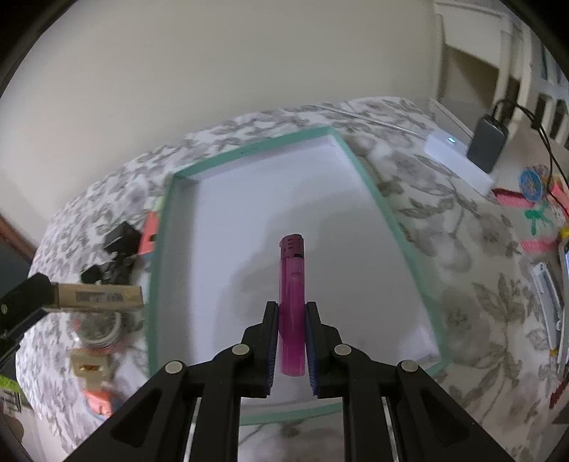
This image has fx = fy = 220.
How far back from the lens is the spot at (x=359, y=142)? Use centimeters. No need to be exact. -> Depth: 28 cm.
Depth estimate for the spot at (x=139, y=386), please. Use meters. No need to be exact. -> The camera is 0.16 m from the spot at (x=139, y=386).
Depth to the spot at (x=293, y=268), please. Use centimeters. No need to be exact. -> Somewhere near 12 cm.
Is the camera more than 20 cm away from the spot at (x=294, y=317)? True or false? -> false
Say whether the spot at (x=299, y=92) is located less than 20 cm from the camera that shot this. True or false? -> false
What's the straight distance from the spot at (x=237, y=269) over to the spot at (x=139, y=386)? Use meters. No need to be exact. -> About 0.17 m apart.
